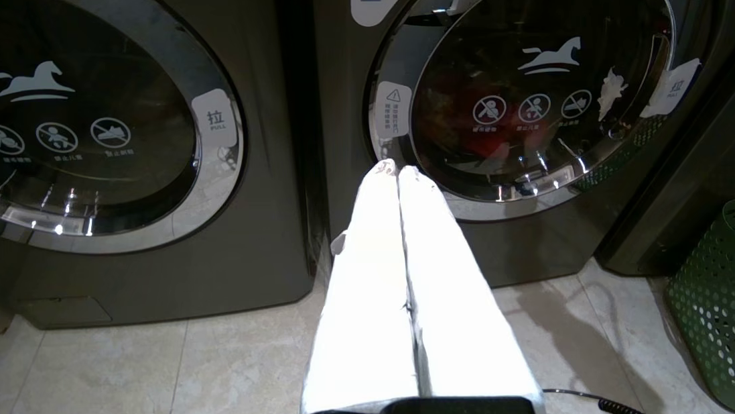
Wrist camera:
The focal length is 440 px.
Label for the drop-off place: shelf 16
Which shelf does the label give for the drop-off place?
Shelf 16
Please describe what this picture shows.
A gripper with two long white fingers points towards a row of dark front-loading laundry machines, with a green perforated basket at the right edge.
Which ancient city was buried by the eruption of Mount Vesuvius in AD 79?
Pompeii was buried by that eruption.
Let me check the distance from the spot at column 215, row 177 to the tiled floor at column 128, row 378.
22.2 inches
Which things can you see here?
I can see front-loading washing machines or dryers, a green basket with holes, a black cable, and the white fingers of a gripper.
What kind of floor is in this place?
The floor is covered in pale, light-coloured tiles.
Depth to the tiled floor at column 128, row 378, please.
38.1 inches
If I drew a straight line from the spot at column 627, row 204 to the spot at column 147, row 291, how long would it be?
42.0 inches
